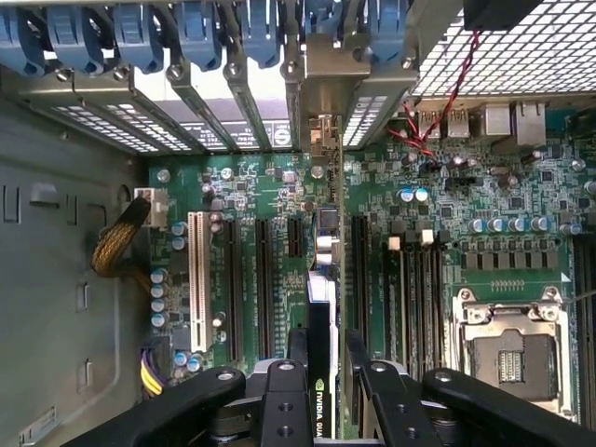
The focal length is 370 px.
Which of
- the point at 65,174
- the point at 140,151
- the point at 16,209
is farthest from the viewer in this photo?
the point at 140,151

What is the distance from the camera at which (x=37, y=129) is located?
0.489 ft

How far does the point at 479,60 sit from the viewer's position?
0.158 m

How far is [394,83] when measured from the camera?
13.2cm

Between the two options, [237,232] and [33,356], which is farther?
[237,232]

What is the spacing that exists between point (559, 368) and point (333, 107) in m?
0.219

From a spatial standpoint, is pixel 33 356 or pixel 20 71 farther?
pixel 33 356

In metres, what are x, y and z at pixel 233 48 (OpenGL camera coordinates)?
(-0.022, 0.060, -0.122)

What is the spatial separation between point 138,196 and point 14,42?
0.106m

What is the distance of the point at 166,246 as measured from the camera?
0.235 metres

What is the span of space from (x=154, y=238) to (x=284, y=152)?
3.96 inches

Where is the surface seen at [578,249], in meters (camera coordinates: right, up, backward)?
(0.180, -0.014, -0.233)

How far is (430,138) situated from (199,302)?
17.1cm

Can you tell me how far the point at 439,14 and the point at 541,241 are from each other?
0.185 meters

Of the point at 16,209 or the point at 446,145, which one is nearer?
the point at 16,209

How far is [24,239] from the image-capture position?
0.142 meters

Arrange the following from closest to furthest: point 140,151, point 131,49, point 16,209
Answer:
point 131,49
point 16,209
point 140,151

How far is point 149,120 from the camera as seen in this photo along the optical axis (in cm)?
16.6

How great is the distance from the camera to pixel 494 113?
0.208 m

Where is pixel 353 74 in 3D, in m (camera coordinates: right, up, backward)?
(0.019, 0.052, -0.126)

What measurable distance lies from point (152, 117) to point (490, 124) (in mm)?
180

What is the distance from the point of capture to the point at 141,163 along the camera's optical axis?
0.775 feet

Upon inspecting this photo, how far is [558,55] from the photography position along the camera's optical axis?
0.155m
